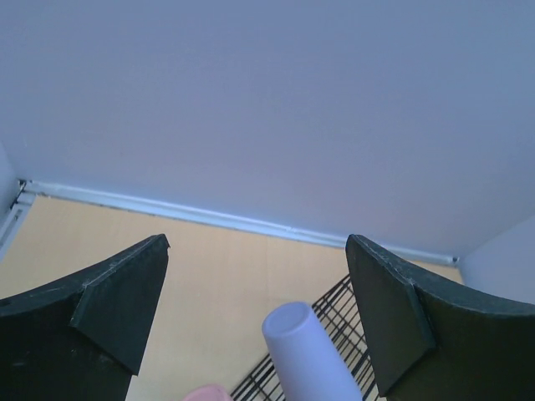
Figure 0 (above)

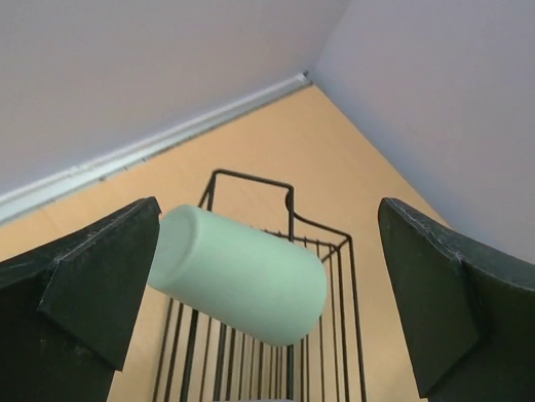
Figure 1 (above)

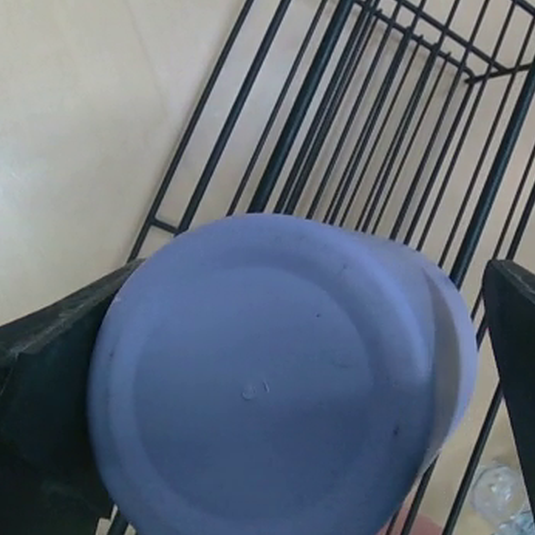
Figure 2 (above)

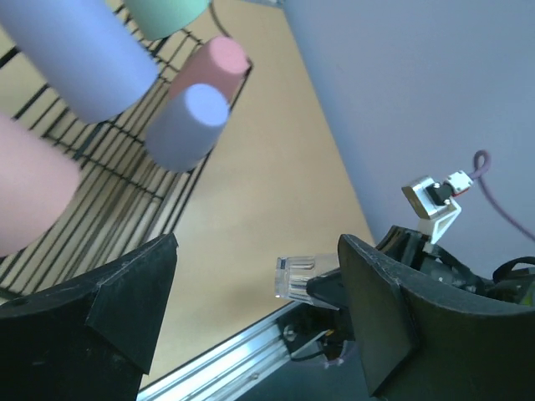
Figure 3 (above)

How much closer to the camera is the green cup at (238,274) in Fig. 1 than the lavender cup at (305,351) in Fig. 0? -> 2.4 inches
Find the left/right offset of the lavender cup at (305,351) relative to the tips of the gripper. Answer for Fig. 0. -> 1.7 inches right
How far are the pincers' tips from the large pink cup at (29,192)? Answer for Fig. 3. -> around 6.1 inches
